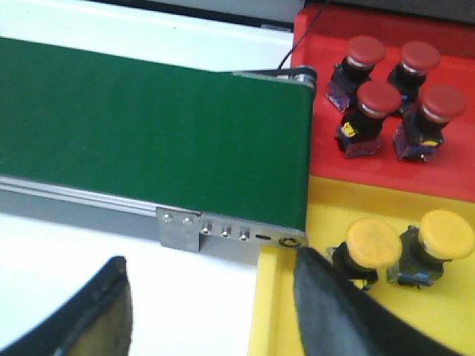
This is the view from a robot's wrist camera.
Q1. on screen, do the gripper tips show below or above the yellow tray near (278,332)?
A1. In the picture, the gripper tips are above the yellow tray near (278,332).

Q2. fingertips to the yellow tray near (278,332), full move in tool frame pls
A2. It needs 50 mm to the right, 160 mm down and 162 mm forward.

